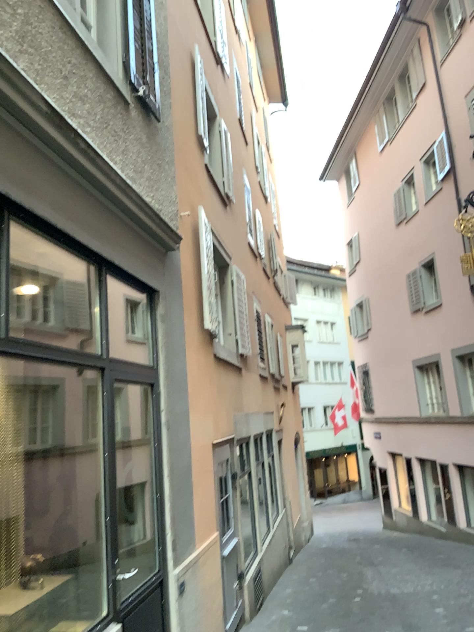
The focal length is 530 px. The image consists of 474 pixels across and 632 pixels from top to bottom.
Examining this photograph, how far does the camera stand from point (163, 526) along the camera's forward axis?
4281mm

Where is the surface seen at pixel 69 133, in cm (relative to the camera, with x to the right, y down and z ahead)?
(-93, -99, 291)

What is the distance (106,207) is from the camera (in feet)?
11.9

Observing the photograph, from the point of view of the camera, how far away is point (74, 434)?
478 centimetres

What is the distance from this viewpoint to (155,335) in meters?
4.61

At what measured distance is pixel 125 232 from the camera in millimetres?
3947

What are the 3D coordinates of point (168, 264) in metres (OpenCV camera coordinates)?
(-0.62, -0.45, 4.72)

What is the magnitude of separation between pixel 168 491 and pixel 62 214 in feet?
7.98

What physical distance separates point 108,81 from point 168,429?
2.80 meters

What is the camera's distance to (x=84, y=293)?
336 cm

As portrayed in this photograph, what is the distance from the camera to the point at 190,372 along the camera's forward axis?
4.82m

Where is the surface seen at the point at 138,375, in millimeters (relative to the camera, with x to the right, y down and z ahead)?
(-738, 452, 3922)

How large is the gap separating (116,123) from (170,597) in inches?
142

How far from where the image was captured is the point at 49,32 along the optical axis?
2998 mm

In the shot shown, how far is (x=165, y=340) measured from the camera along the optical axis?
472cm

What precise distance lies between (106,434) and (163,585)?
5.11ft
